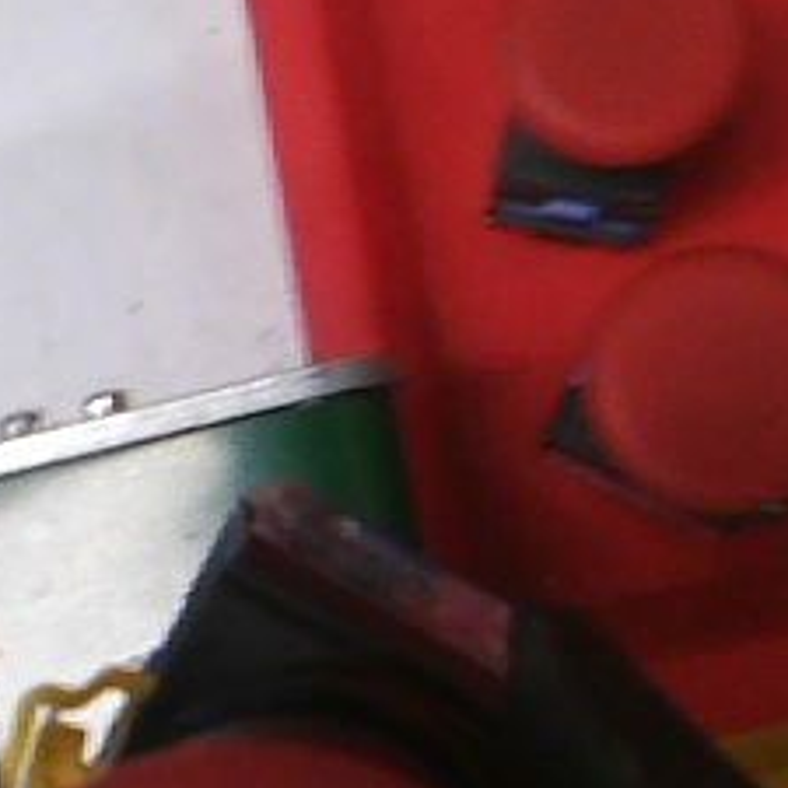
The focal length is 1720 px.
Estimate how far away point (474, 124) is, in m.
0.33
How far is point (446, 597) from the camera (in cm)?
13.5
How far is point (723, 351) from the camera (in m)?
0.24
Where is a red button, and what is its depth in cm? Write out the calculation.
Location: (625, 19)
Opposite edges: (506, 40), (747, 40)
Span in pixels = 747 - 506 = 241 px
Physical span ~ 3.5 cm
Distance from the camera = focal length * physical span / span in pixels = 1720 * 3.5 / 241 = 25.0 cm
